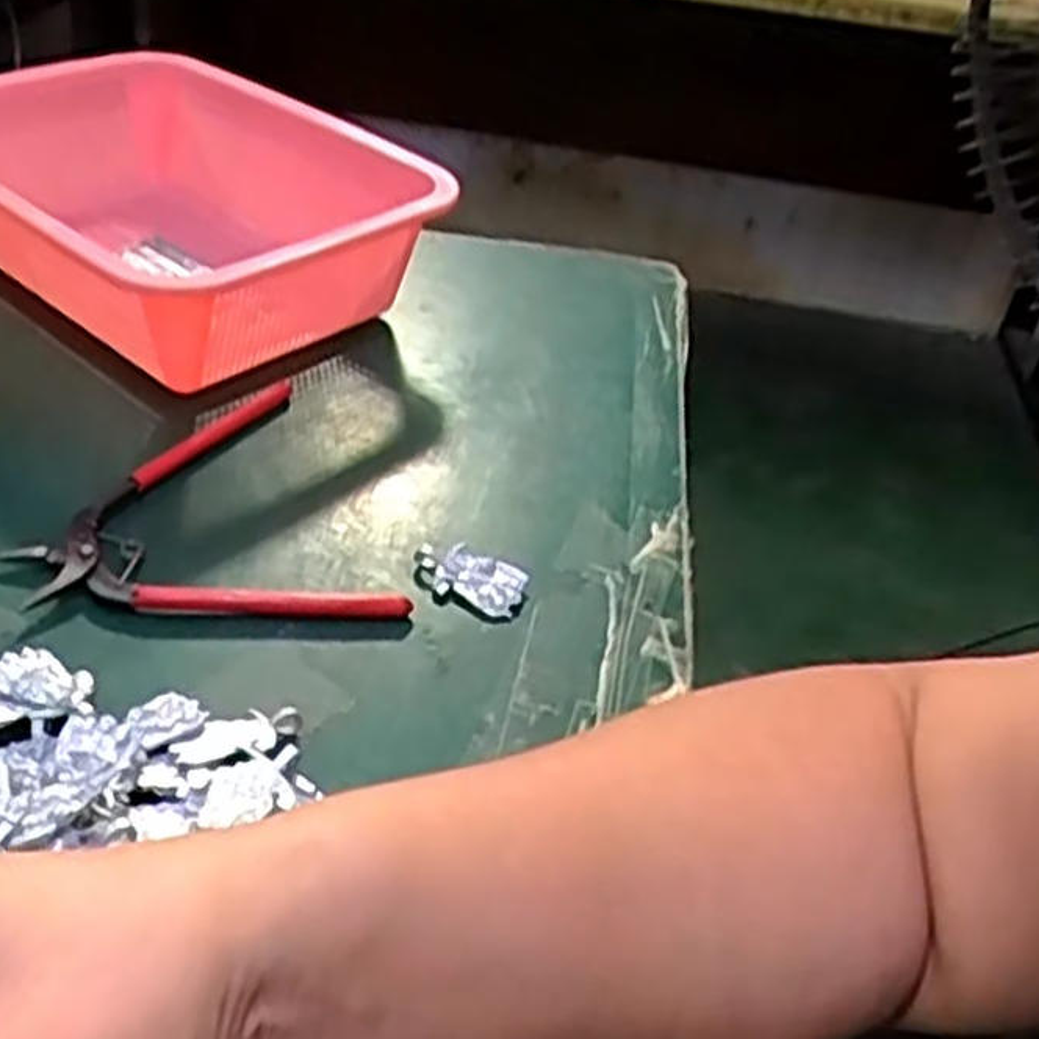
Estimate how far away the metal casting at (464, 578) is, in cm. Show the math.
Edges: (413, 559), (526, 598)
Actual size ≈ 4.6 cm
Size in pixels = √((526 - 413)² + (598 - 559)²) = 120 px
Focal length ≈ 1170 px
Depth = focal length × actual size / size in pixels = 1170 × 4.6 / 120 = 44.9 cm
